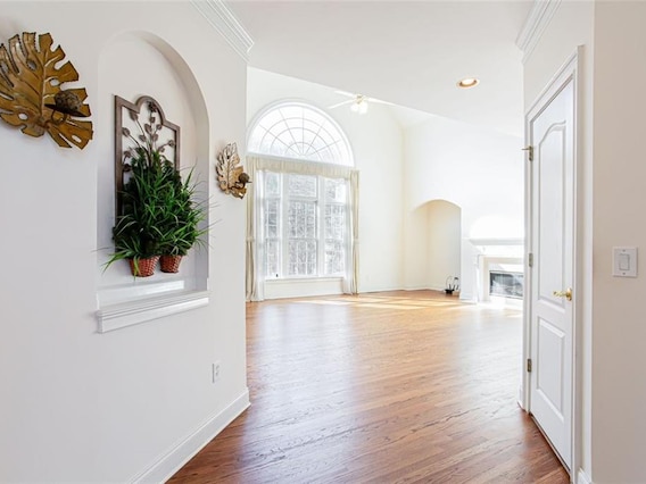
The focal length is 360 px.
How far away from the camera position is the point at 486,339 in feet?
14.7

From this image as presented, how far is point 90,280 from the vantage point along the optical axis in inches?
52.8

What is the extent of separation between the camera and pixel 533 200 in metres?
2.38

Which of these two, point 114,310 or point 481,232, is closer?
point 114,310

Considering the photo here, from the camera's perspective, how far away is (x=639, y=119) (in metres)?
1.48

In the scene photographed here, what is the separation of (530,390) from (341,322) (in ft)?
10.1

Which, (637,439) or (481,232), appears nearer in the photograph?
(637,439)

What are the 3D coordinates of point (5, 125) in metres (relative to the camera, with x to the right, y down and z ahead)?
(-0.97, -0.35, 1.08)

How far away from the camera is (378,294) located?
26.9 ft

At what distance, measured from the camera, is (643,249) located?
4.85ft

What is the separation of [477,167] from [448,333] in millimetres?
4237

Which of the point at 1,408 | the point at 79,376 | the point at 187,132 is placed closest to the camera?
the point at 1,408

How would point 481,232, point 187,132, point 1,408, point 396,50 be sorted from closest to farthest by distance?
point 1,408, point 187,132, point 396,50, point 481,232

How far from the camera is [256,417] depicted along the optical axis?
2.38 meters

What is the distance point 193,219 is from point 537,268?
82.1 inches

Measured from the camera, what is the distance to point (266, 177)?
7.33 metres

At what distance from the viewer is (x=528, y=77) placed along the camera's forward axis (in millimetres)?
2467

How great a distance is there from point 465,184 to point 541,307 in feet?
19.8

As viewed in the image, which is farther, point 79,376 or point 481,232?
point 481,232

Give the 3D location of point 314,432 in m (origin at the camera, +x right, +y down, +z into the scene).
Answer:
(-0.05, 1.17, 2.21)

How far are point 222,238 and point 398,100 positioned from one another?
2.47 meters

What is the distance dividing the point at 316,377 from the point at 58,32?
110 inches

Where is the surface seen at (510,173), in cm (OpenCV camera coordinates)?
(358, -132, 699)
